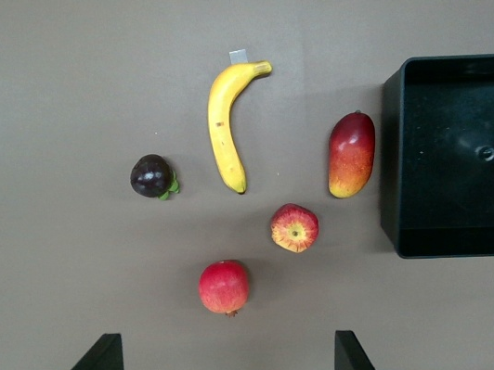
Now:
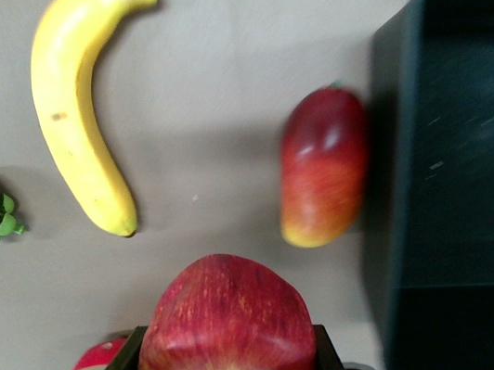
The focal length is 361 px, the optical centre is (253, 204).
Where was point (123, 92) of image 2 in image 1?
[245, 115]
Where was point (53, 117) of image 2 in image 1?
[217, 124]
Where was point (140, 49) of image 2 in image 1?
[257, 94]
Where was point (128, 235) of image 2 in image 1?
[242, 192]
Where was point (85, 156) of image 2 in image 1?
[228, 145]
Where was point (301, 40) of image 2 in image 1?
[338, 91]
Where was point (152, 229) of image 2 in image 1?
[252, 192]
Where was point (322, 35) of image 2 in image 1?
[349, 89]
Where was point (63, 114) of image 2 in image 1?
[222, 123]
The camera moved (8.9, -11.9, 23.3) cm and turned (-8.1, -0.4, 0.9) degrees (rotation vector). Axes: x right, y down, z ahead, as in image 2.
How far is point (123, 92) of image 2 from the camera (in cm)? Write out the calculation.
In image 1: (245, 115)
Lens distortion: small
Corrected for the turn = (245, 115) rotated by (8.1, 0.4, -0.9) degrees = (245, 59)
Shift in x = 245 − 123 = 122 px
Pixels from centre = 245 − 253 = -8 px
Depth = (focal length × move right − pixels from centre × move ahead) ÷ shift = (361 × 8.9 − (-8) × 23.3) ÷ 122 = (3212.9 − (-186.4)) ÷ 122 = 3399.3 ÷ 122 = 27.9 cm
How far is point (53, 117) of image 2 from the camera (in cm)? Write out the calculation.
In image 1: (217, 124)
Lens distortion: small
Corrected for the turn = (217, 124) rotated by (8.1, 0.4, -0.9) degrees = (216, 69)
Shift in x = 216 − 53 = 163 px
Pixels from centre = 216 − 253 = -37 px
Depth = (focal length × move right − pixels from centre × move ahead) ÷ shift = (361 × 8.9 − (-37) × 23.3) ÷ 163 = (3212.9 − (-862.1)) ÷ 163 = 4075 ÷ 163 = 25.0 cm
